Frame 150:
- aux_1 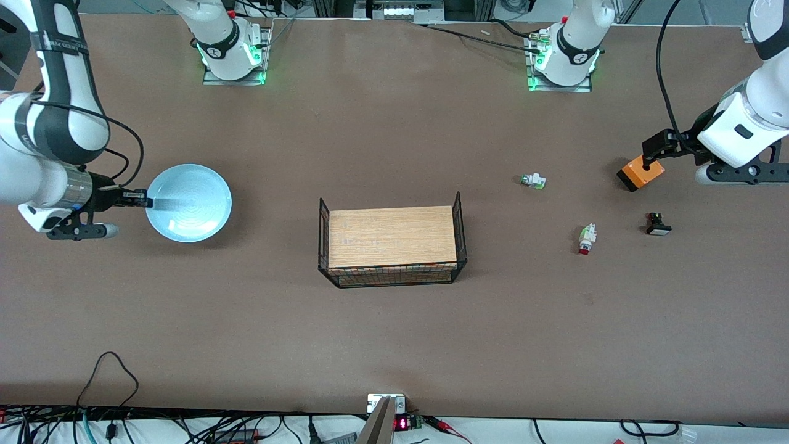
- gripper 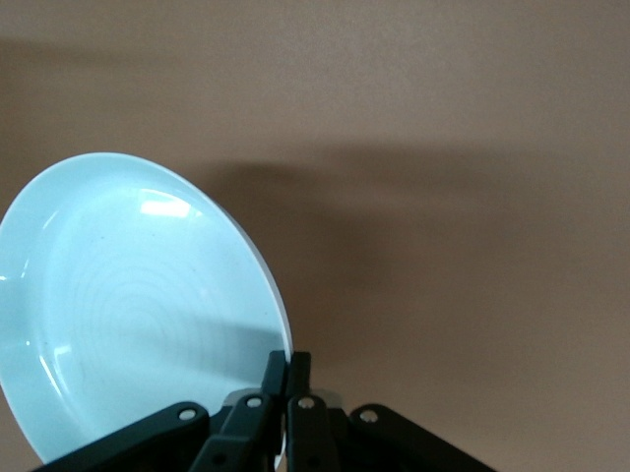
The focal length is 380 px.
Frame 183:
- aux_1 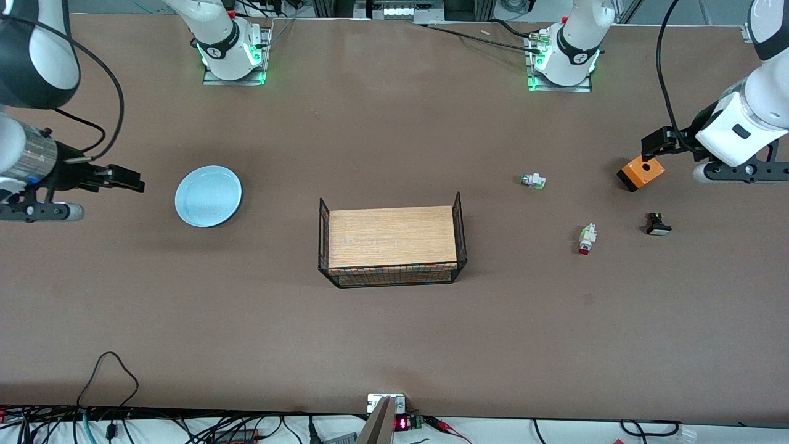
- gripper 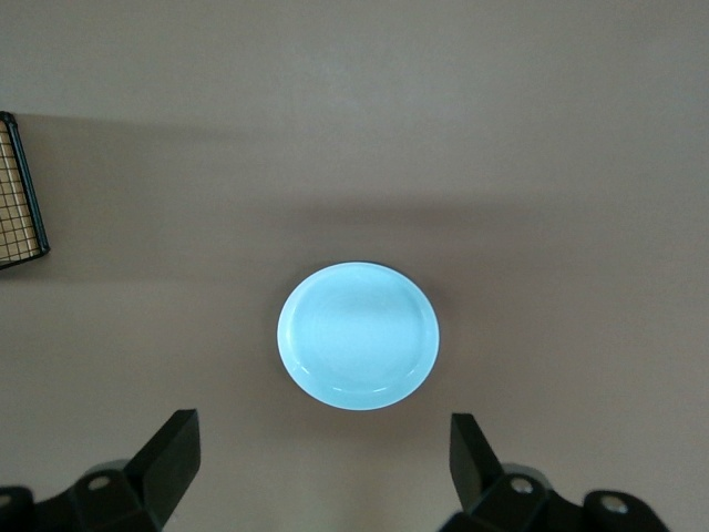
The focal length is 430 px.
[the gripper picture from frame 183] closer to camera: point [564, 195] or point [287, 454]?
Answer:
Should be point [564, 195].
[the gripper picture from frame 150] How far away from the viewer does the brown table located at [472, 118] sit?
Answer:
Estimated at 0.280 metres.
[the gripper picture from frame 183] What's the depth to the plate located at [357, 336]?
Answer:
Looks like 0.508 metres.
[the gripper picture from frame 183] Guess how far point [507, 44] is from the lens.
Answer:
I'd say 0.418 metres.
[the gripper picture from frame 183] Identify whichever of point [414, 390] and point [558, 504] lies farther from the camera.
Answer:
The farther one is point [414, 390].
